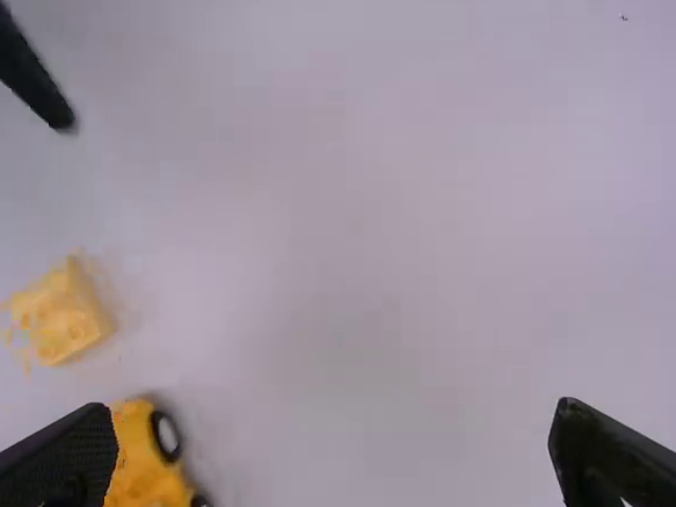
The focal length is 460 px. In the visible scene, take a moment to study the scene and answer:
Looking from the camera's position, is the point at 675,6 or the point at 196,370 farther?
the point at 675,6

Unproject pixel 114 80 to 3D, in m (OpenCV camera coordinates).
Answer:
(-0.122, -0.094, 0.245)

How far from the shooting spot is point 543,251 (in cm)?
26.2

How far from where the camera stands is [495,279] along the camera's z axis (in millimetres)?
258

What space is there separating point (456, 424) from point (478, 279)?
81 millimetres

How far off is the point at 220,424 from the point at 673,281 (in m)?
0.272

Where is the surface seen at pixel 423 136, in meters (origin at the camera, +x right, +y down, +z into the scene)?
(0.049, -0.066, 0.259)

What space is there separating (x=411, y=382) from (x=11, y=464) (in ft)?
0.685

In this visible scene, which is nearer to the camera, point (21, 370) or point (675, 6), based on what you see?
point (21, 370)

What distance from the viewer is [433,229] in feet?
0.842

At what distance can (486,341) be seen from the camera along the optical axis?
0.838ft

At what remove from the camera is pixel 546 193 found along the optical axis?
0.264 m

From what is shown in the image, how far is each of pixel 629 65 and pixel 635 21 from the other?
2.8 cm

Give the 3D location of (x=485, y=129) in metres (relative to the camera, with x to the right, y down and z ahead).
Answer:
(0.084, -0.071, 0.263)

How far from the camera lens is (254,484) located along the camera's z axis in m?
0.240

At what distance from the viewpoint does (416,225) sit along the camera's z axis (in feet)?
0.839

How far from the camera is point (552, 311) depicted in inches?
10.24

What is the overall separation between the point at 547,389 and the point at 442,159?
143 millimetres

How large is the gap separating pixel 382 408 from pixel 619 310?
149 mm

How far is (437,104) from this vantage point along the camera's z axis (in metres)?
0.261
